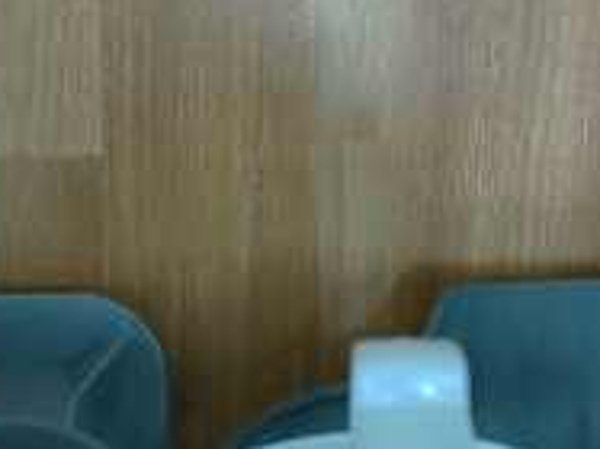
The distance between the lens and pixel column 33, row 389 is 23.6cm.
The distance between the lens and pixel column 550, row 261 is 27.7cm.
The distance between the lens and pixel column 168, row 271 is 26.6cm.
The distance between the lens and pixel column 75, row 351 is 25.3cm.
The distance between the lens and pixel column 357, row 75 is 26.3cm.
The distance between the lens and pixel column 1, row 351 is 25.1cm.
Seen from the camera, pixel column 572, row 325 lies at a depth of 25.9cm.
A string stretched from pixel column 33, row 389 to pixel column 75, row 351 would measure 1.9cm.
